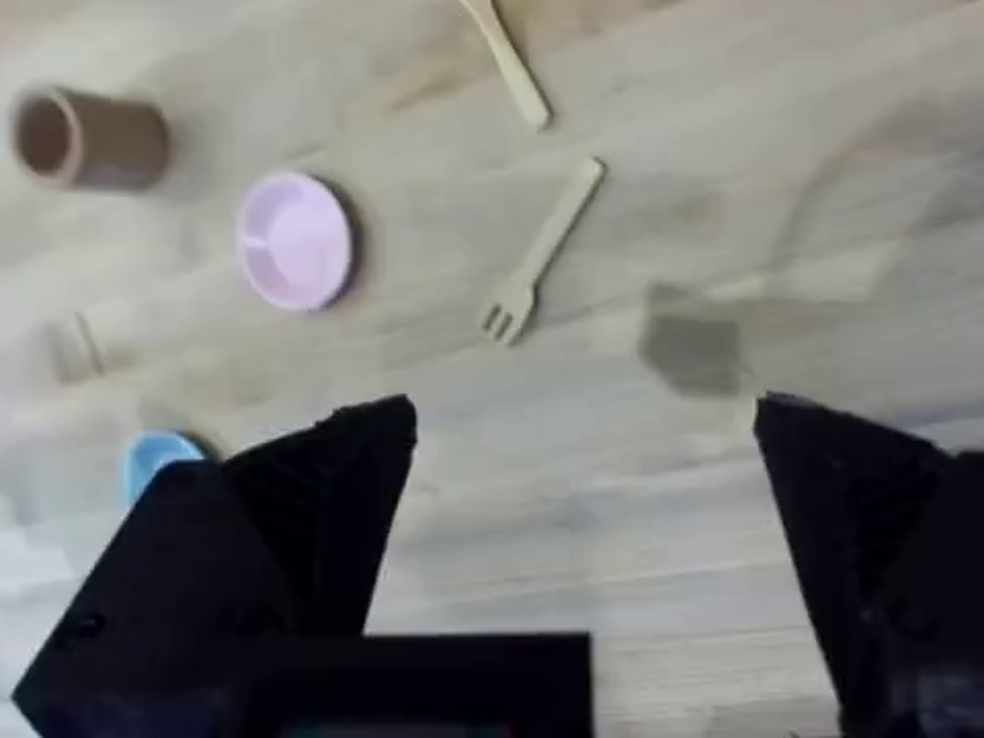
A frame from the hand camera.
Q1. The tan container: how wide (inches)? Leave out the unit.
A1. 2.1

Q2. how far is it the wooden fork at (542, 251) to the tan container at (91, 140)
Use inches. Leave out the unit.
A2. 10.5

Q3. The wooden spoon or the pink plate: which one is nearer the camera?
A3. wooden spoon

